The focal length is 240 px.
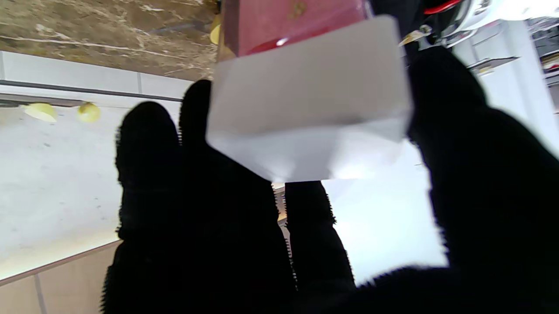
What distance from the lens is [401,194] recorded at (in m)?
1.920

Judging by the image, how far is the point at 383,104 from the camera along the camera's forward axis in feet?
0.203

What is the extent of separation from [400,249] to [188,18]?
211.2 cm

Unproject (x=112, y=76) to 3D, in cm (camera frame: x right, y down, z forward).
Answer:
(-34.0, -17.0, 50.8)

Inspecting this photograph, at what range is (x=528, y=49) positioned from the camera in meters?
2.218

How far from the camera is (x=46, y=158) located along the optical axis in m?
0.446

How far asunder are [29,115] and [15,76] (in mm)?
70

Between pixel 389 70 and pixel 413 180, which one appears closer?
pixel 389 70

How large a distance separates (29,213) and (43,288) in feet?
0.435

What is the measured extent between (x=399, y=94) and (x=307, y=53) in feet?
0.102

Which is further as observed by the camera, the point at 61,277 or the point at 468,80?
the point at 61,277

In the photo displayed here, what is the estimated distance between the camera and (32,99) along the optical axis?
440 mm

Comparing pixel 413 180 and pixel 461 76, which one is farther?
pixel 413 180

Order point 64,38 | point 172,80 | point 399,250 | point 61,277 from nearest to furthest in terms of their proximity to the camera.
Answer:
point 64,38, point 61,277, point 172,80, point 399,250

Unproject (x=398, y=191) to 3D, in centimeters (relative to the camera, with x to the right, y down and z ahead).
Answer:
(103.3, 28.6, 192.9)

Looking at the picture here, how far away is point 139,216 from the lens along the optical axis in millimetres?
75

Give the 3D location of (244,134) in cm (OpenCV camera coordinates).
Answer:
(-0.9, -0.7, 7.6)

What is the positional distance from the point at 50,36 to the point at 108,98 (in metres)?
0.191

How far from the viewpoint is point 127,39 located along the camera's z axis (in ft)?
1.325

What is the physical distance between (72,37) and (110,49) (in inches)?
2.22

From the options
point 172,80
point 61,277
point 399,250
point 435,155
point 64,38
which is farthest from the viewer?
point 399,250

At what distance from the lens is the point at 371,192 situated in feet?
6.489

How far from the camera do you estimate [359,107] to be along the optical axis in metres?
0.064
